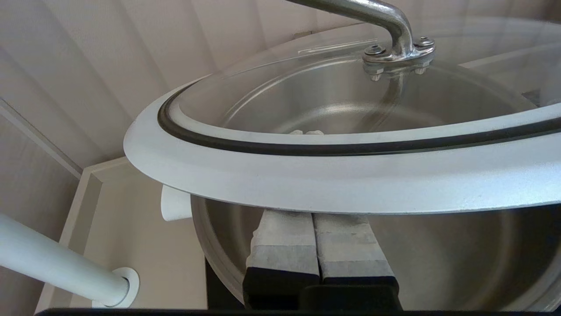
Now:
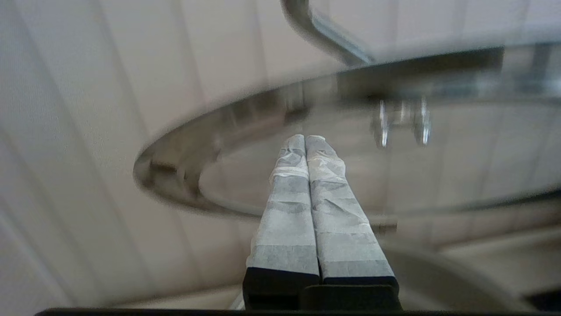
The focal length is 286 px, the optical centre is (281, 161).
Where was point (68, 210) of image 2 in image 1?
[33, 64]
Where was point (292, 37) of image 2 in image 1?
out of view
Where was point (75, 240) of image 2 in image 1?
[54, 101]
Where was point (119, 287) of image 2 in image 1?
[114, 149]
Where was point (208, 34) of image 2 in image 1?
out of view
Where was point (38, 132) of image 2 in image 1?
out of view
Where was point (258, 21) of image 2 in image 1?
out of view
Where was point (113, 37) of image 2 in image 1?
out of view
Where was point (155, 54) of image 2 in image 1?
out of view
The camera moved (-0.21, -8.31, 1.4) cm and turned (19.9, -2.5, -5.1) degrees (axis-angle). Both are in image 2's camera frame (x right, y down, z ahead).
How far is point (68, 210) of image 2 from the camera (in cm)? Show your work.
Match in image 1: (33, 64)
Lens distortion: small
Without the rotation = (33, 64) rotated by (-19.9, 2.5, 5.1) degrees = (73, 149)
Shift in y = 149 - 210 = -61 px
Pixels from centre = 149 - 161 = -12 px
Depth = (focal length * move down - pixels from centre * move ahead) / shift = (286 * (-8.31) - (-12) * 1.4) / (-61) = (-2376.66 - (-16.8)) / (-61) = -2359.86 / (-61) = 38.7 cm
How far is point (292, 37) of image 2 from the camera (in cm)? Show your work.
Match in image 1: out of view, so can't triangulate
Depth: about 31.2 cm
